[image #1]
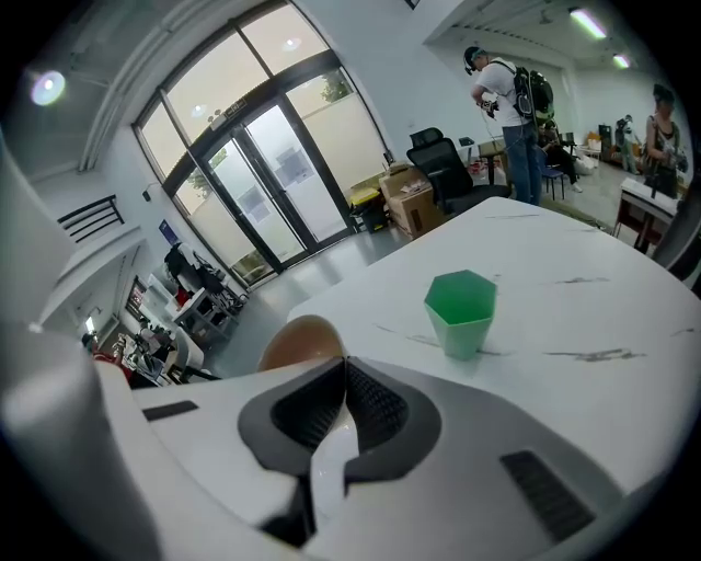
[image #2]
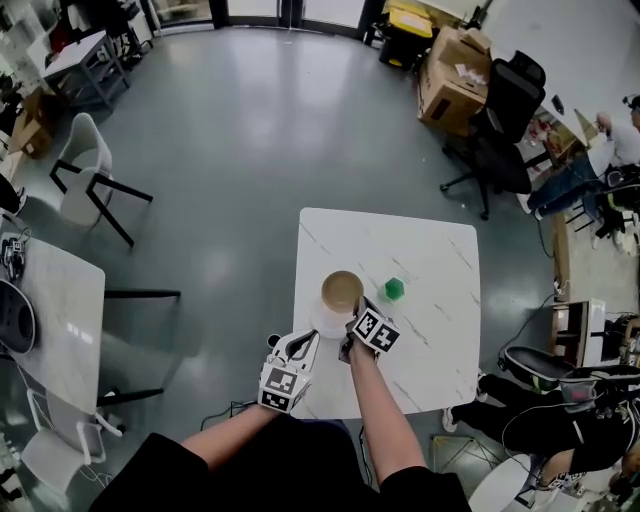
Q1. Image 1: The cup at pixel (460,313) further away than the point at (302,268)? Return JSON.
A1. {"value": false}

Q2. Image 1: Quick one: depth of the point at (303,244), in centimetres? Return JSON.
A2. {"value_cm": 280}

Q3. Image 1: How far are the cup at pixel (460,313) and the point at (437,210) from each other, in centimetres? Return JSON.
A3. {"value_cm": 186}

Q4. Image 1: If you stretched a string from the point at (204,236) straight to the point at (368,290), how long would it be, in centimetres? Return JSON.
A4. {"value_cm": 357}

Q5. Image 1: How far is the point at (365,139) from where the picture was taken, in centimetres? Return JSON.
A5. {"value_cm": 198}

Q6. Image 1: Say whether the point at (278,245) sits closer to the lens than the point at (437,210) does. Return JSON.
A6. {"value": false}

